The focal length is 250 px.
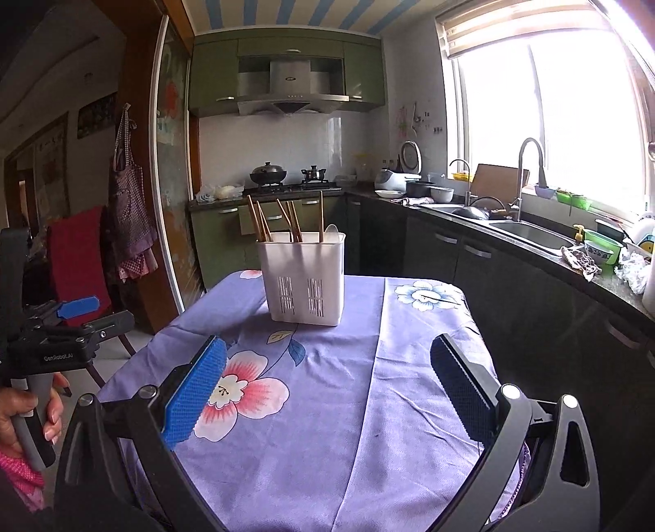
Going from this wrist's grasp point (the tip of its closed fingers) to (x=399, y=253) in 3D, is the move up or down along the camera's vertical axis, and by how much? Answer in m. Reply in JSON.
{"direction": "up", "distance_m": 0.127}

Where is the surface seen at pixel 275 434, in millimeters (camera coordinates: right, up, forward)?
(-58, -191, 245)

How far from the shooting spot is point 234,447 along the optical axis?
0.221 metres

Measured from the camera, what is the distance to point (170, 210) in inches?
54.30

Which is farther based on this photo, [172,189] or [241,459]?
[172,189]

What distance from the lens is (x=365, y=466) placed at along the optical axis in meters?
0.202

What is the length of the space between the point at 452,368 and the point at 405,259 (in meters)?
1.292

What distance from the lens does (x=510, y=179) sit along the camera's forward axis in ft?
3.425

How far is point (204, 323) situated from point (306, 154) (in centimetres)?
223.6

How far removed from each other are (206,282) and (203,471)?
200.7 cm

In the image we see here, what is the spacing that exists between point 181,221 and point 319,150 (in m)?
1.486

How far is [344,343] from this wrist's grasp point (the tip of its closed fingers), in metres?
0.286

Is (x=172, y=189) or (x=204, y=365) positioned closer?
(x=204, y=365)

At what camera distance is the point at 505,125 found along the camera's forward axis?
1.072 m

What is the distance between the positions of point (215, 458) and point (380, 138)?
255.8 cm

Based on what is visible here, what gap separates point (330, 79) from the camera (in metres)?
2.030

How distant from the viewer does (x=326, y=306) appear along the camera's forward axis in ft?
1.419

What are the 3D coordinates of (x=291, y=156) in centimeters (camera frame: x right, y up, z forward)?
(-32.9, 110.5, 228.1)

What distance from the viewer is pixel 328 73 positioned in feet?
6.679

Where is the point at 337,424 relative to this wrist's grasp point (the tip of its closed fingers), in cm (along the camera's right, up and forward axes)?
(1.3, -14.6, 13.0)

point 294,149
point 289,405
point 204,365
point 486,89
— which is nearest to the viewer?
point 204,365

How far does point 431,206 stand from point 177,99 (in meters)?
1.925

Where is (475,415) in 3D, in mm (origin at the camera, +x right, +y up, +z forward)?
(52, -50, 65)

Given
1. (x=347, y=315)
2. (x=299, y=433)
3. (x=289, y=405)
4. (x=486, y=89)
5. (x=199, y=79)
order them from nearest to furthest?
(x=299, y=433) → (x=289, y=405) → (x=347, y=315) → (x=486, y=89) → (x=199, y=79)

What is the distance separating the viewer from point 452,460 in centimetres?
18.9

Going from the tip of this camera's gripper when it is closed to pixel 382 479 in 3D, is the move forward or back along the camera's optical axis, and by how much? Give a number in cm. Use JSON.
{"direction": "forward", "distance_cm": 5.6}

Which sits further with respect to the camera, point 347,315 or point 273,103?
point 273,103
